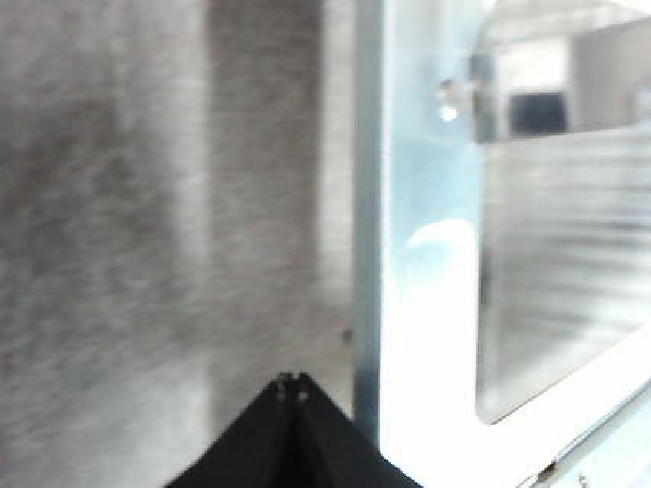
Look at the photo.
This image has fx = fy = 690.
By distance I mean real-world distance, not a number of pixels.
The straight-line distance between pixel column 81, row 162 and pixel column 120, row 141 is 0.8 centimeters.
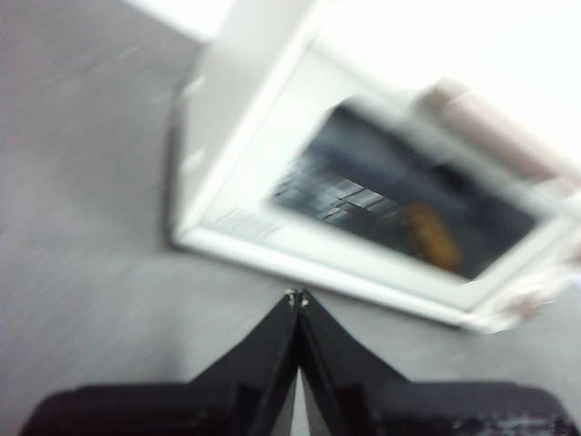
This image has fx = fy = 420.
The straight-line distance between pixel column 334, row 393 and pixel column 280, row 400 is 2.3 centimeters.
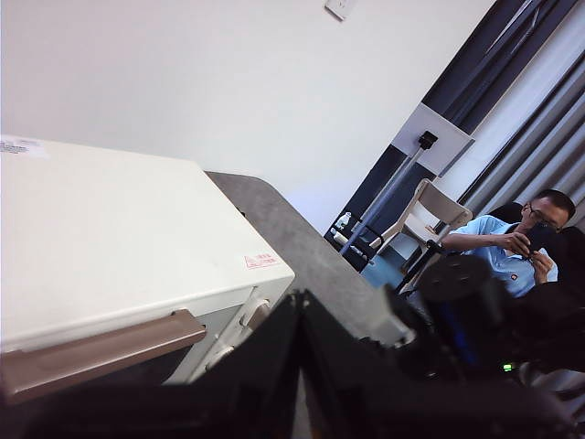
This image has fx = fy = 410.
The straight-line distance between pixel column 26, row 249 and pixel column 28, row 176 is 8.3 centimeters.
